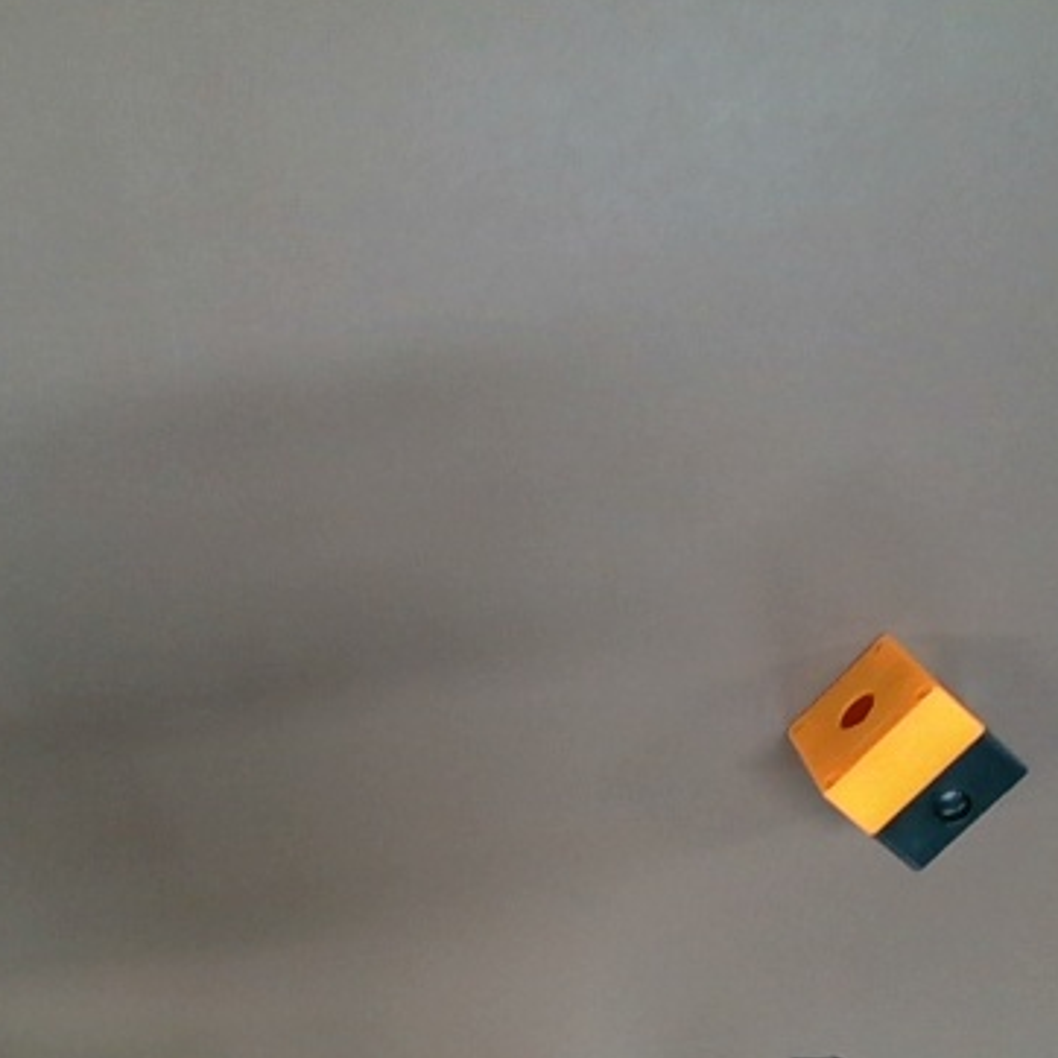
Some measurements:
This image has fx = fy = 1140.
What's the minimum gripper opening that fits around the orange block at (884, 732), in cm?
Width-wise, the orange block at (884, 732) comes in at 7.0 centimeters.

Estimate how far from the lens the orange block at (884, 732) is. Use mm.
The z-distance from the camera to the orange block at (884, 732) is 513 millimeters.

